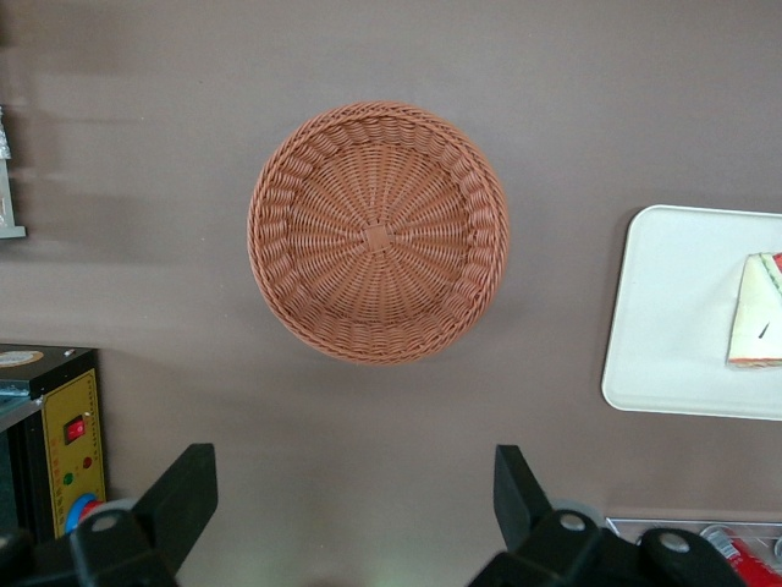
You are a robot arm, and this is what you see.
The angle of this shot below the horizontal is 80 deg.
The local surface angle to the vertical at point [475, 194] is 32 deg.
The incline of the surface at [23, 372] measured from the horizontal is 89 deg.
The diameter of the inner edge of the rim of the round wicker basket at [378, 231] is 10.9 in.
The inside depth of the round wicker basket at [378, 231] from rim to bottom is 1.8 in.
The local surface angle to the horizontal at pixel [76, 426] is 89 deg.
